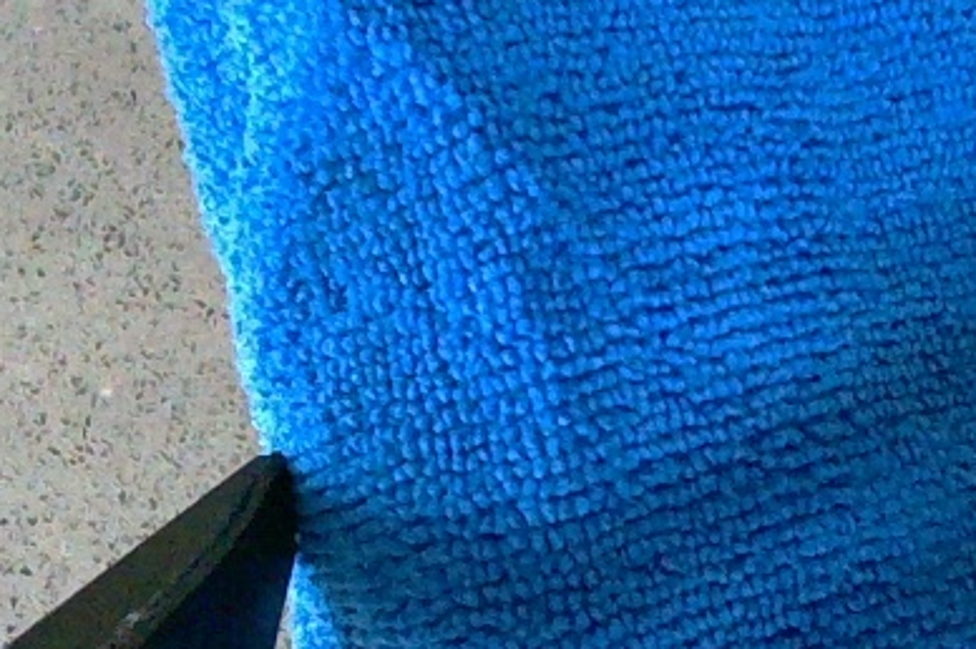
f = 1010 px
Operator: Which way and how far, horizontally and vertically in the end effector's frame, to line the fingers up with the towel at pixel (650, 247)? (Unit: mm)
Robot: Move the gripper 4 mm left and 26 mm up.
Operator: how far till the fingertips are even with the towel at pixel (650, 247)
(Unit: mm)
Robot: 6 mm or so.
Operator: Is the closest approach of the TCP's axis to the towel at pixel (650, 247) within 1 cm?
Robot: No
